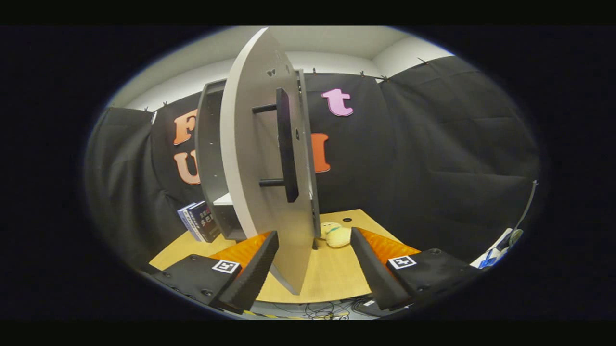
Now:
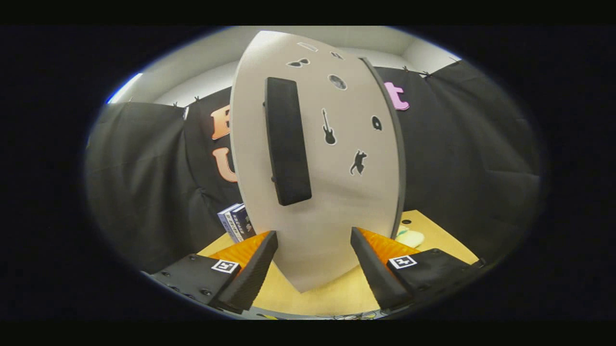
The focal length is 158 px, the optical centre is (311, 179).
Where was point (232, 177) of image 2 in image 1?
[191, 179]
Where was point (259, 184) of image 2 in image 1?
moved
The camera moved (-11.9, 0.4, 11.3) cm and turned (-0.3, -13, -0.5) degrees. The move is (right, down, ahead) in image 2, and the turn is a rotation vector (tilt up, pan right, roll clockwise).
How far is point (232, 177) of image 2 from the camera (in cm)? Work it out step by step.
In image 1: (191, 179)
Lens distortion: too large to triangulate
Depth by eye ≈ 82.0 cm
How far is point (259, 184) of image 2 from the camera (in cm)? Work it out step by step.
In image 1: it moved, so can't triangulate
Depth by eye ≈ 14.2 cm
